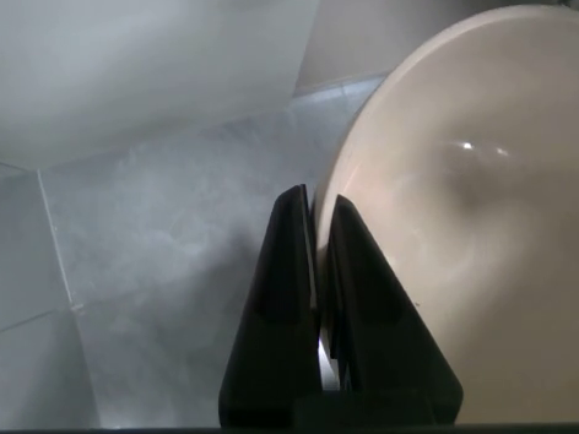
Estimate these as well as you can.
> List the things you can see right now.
Gripper fingers, a cream dish, grey tiles, pale panels
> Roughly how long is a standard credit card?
About 8.5 centimetres
> Of pixel (19, 95) and the bowl near (508, 217), which lies nearer to the camera?
The bowl near (508, 217).
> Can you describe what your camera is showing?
My black gripper fingers are on either side of the rim of a round, cream-coloured dish, with a grey tiled floor below.
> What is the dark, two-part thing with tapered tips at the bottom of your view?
It is my gripper, with its two black fingers.
